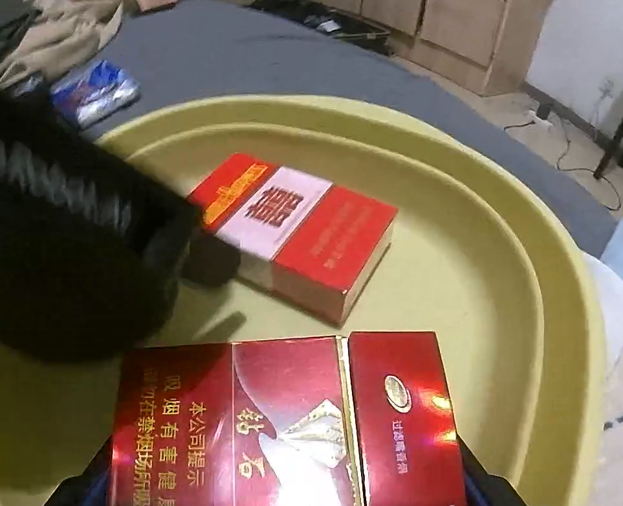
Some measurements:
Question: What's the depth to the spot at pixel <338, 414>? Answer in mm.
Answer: 88 mm

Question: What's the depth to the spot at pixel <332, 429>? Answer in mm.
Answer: 86 mm

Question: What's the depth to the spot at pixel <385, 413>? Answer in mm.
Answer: 89 mm

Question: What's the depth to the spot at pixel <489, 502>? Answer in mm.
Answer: 70 mm

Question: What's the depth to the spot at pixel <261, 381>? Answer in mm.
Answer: 93 mm

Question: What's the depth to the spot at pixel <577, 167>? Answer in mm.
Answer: 1610 mm

